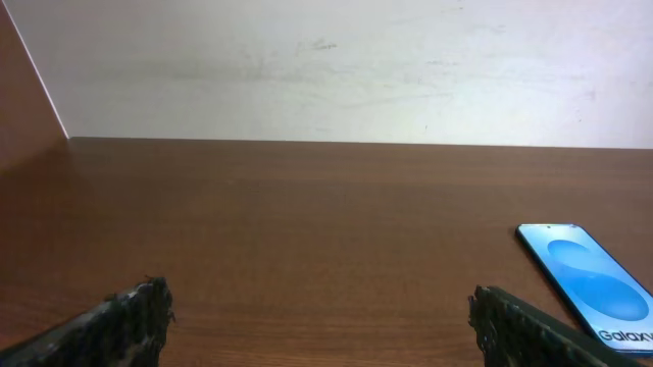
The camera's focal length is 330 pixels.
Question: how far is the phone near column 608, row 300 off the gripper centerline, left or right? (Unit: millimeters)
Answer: 253 mm right

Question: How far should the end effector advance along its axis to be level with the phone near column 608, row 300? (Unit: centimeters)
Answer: About 14.8 cm

